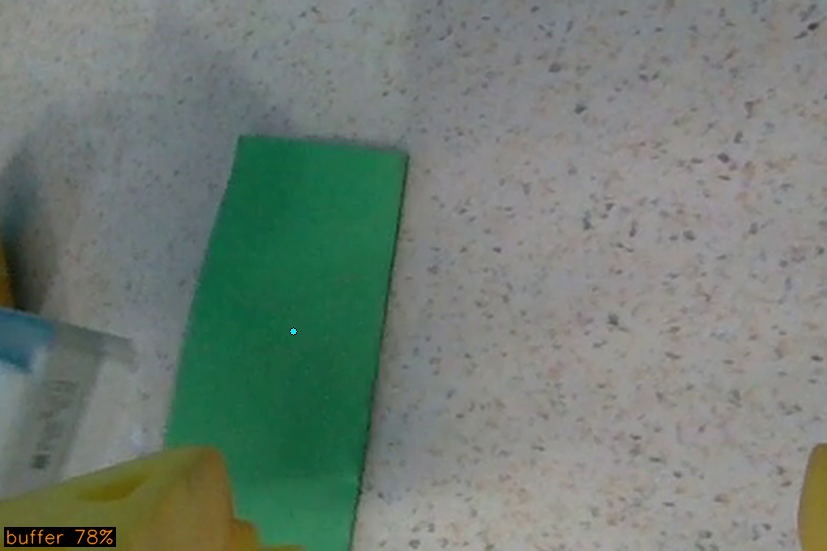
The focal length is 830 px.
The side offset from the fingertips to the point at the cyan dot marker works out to 3.3 inches left.
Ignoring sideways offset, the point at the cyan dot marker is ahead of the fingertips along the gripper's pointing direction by 7.9 inches.
